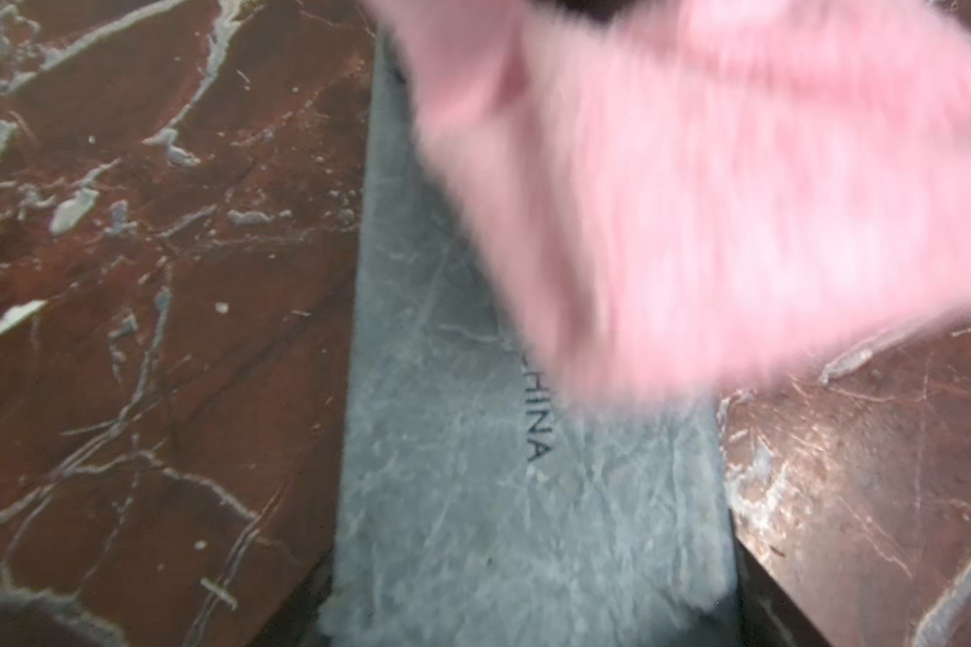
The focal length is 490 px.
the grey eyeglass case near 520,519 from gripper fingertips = 0.02 m.
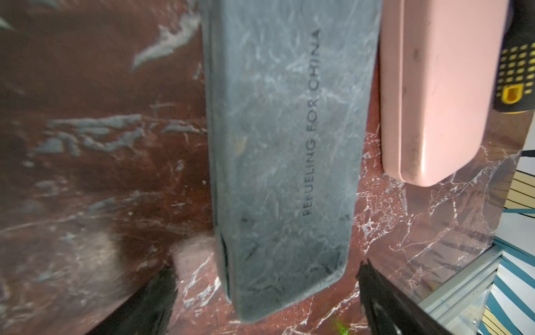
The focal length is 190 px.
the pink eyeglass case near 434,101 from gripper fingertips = 0.13 m.
